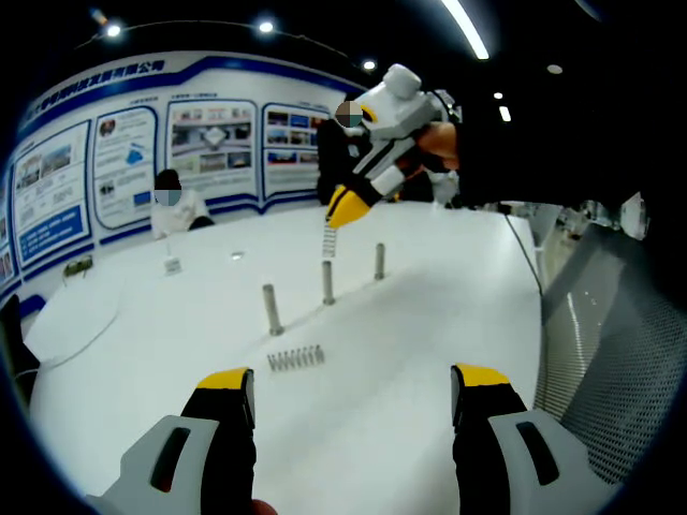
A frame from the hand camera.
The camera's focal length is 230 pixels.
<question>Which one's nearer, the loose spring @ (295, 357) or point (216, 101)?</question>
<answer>The loose spring @ (295, 357)</answer>
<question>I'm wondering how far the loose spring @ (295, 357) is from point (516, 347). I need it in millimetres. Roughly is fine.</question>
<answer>240 mm</answer>
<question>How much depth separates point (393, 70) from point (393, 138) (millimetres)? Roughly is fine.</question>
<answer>63 mm</answer>
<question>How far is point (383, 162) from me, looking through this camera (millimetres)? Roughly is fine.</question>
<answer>221 mm</answer>
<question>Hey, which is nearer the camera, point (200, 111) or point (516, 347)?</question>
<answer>Point (516, 347)</answer>
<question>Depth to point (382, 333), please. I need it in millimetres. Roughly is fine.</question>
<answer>240 mm</answer>
